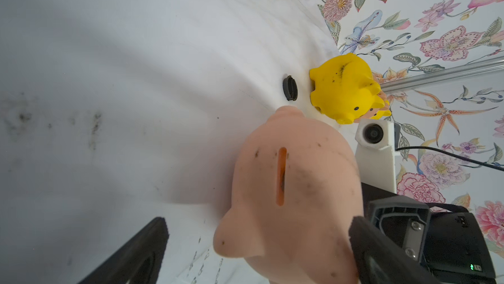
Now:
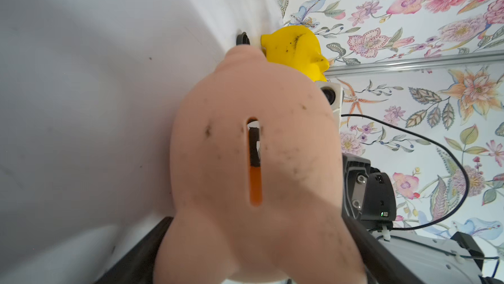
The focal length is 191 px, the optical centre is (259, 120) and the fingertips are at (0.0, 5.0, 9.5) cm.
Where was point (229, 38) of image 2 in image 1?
[276, 84]
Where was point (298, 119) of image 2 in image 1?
[313, 152]
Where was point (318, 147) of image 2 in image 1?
[327, 173]
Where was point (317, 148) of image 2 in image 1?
[326, 173]
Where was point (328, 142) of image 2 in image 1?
[337, 171]
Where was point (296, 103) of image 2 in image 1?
[314, 141]
